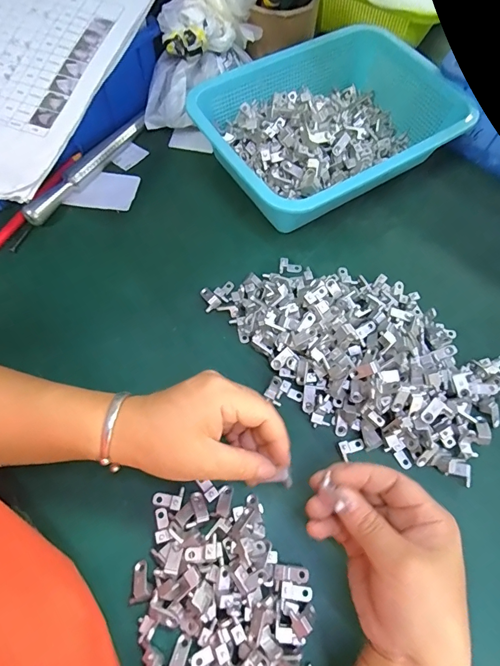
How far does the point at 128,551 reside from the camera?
28.4 centimetres

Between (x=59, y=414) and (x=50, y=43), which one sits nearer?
(x=59, y=414)

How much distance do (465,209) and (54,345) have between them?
45.7 centimetres

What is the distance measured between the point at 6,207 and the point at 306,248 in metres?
0.32

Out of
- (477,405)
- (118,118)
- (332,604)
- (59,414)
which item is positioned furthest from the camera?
(118,118)

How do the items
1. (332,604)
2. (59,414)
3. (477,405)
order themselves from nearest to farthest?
1. (59,414)
2. (332,604)
3. (477,405)

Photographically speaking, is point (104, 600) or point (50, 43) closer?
point (104, 600)

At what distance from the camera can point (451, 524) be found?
9.10 inches

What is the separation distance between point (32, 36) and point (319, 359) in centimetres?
39.5

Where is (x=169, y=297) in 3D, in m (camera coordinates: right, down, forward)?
(-0.077, -0.034, 0.373)

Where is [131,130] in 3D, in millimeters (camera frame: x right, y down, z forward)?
(-136, -233, 442)

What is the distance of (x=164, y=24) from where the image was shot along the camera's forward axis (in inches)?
16.19

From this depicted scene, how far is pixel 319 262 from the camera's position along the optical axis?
400mm

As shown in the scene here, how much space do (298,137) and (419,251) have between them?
0.576 ft

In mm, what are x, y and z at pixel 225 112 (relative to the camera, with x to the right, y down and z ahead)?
(-27, -235, 411)

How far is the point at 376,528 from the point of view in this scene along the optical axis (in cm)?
22.8

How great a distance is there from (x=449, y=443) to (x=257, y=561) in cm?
18.2

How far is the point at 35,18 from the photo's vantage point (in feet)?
1.18

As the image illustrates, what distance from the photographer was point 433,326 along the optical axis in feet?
1.17

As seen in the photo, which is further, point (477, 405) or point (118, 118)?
point (118, 118)

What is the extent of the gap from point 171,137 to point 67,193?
13.8cm

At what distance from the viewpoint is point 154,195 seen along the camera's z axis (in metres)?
0.43

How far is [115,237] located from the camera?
404 millimetres
